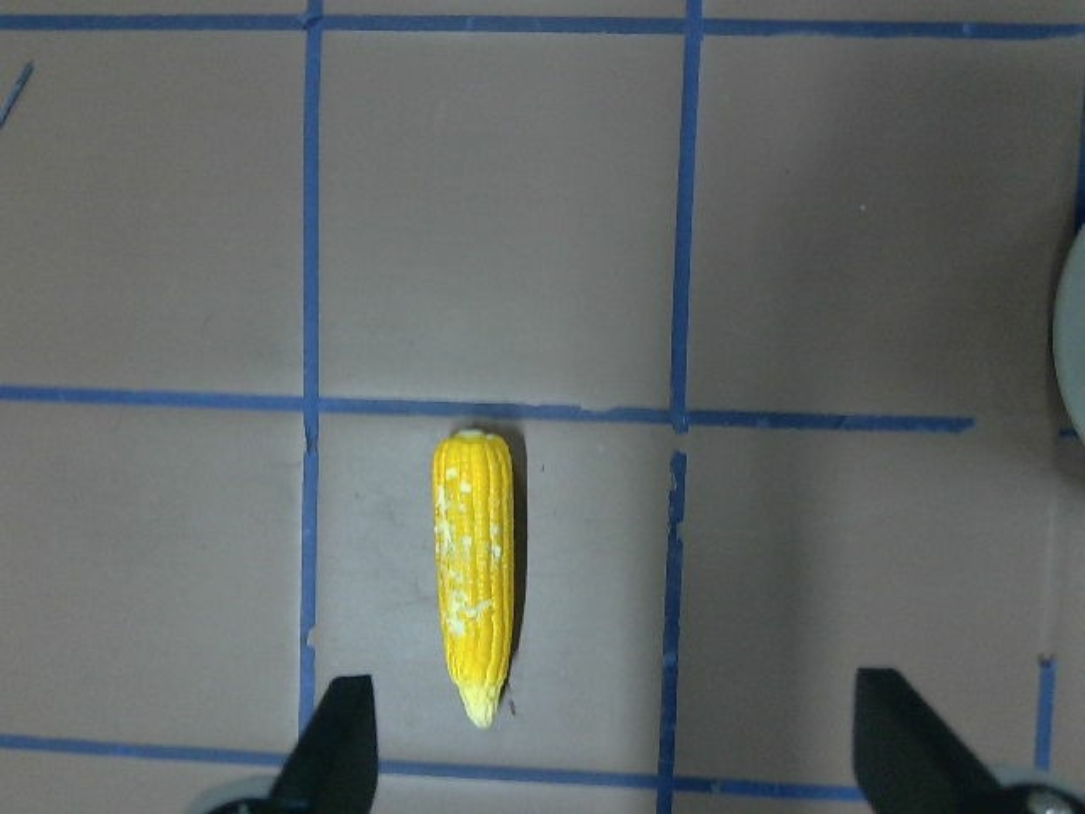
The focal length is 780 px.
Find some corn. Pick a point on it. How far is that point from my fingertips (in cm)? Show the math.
Where the fingertips would meet: pixel (607, 691), depth ≈ 16.0 cm
Corn: pixel (472, 462), depth ≈ 47.0 cm
Ahead = object depth - fingertip depth = 47.0 - 16.0 = 31.0 cm
Right of the fingertips ≈ -5.9 cm
Down from the fingertips ≈ -2.5 cm
Total distance = sqrt(ahead^2 + right^2 + down^2) = sqrt(31.0^2 + (-5.9)^2 + (-2.5)^2) = 31.7 cm
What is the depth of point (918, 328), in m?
0.489
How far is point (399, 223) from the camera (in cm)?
50.4
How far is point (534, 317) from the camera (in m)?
0.503
